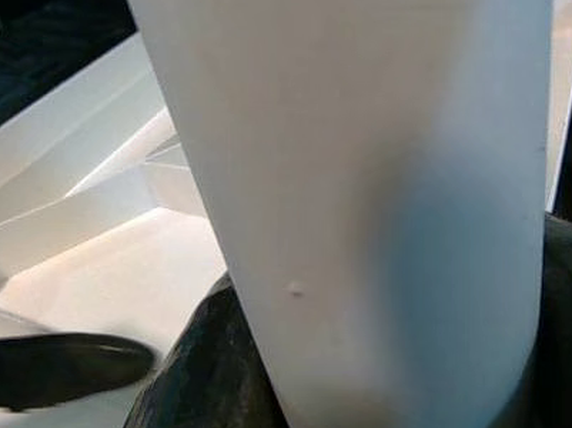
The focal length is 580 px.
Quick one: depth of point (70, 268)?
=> 11.9 inches
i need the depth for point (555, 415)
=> 2.5 inches
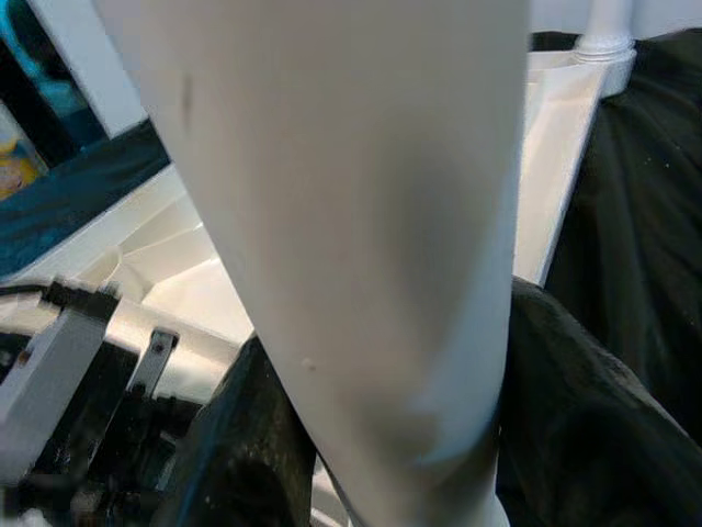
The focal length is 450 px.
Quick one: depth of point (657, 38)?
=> 20.8 inches
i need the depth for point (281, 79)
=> 1.9 inches
